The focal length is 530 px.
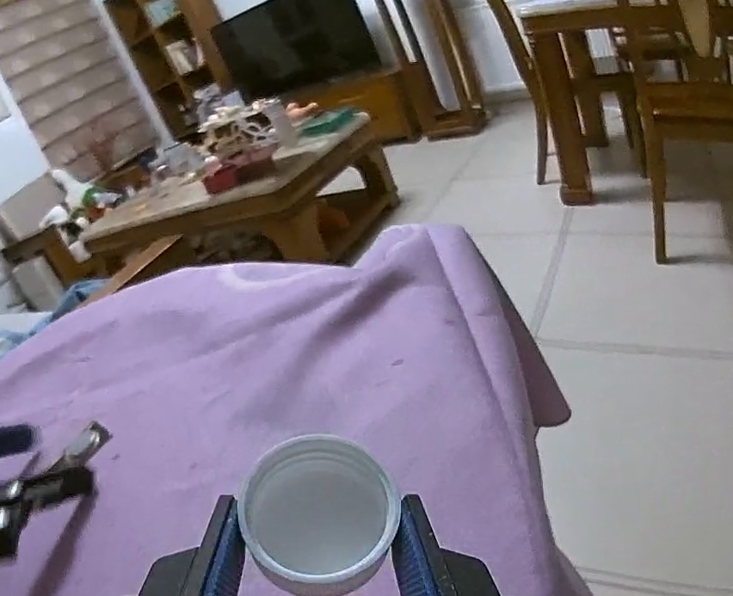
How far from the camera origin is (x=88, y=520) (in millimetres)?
217

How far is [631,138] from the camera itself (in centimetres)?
226.6

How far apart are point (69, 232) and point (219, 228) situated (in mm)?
1534

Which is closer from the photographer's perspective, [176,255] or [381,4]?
[176,255]

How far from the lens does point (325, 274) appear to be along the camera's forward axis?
0.310 m

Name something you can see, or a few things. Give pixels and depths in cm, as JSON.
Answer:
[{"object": "cluttered wooden coffee table", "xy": [239, 192], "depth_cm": 191.2}, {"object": "pack", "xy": [84, 439], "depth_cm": 27.0}, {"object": "white plastic lid", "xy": [321, 527], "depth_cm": 11.1}]

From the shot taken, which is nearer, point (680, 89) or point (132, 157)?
point (680, 89)

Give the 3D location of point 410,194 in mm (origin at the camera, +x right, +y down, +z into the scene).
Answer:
(218, -504, 2560)

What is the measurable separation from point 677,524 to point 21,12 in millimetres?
4727

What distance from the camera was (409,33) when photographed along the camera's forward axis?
3128mm

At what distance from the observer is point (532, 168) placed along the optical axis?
2373 mm

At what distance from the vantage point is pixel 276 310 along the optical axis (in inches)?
11.75

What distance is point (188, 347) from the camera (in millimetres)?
311

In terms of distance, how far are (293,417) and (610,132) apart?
2834mm

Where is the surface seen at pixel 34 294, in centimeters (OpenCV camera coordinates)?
(-209.5, -9.7, 294.3)

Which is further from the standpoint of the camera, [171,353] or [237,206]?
[237,206]

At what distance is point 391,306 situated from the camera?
0.271m

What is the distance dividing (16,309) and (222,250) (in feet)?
6.590
